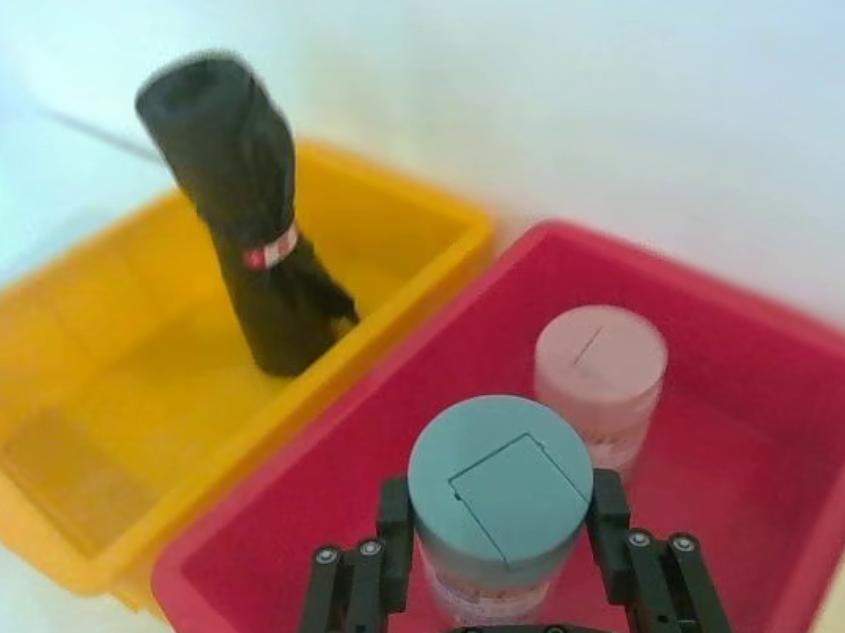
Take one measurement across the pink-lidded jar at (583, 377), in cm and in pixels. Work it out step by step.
Actual span ≈ 4.9 cm
Endpoints: (534, 361), (657, 402)
Apparent span = sqrt((657 - 534)^2 + (402 - 361)^2) = 130 px
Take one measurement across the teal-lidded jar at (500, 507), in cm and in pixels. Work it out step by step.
Actual span ≈ 4.4 cm
Endpoints: (411, 507), (589, 507)
Apparent span = 589 - 411 = 178 px
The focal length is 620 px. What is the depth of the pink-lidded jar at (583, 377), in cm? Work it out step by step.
Distance from the camera = focal length * actual span / apparent span = 620 * 4.9 / 130 = 23.4 cm
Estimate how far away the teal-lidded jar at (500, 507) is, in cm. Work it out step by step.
Distance from the camera = focal length * actual span / apparent span = 620 * 4.4 / 178 = 15.3 cm
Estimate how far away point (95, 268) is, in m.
0.325
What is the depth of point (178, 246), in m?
0.358
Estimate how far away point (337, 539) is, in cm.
26.9
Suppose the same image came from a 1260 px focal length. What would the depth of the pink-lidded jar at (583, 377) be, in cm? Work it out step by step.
Distance from the camera = focal length * actual span / apparent span = 1260 * 4.9 / 130 = 47.5 cm
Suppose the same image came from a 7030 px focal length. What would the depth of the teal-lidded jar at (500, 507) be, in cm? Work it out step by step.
Distance from the camera = focal length * actual span / apparent span = 7030 * 4.4 / 178 = 173.8 cm
